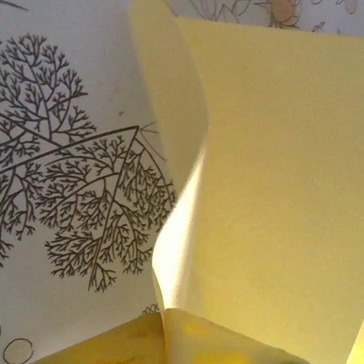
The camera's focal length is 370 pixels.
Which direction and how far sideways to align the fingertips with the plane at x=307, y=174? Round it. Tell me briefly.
My estimate is 5 centimetres right.

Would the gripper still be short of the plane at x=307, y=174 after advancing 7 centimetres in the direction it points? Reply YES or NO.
NO

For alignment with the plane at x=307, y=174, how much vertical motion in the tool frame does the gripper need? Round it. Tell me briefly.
Should be 2 centimetres up.

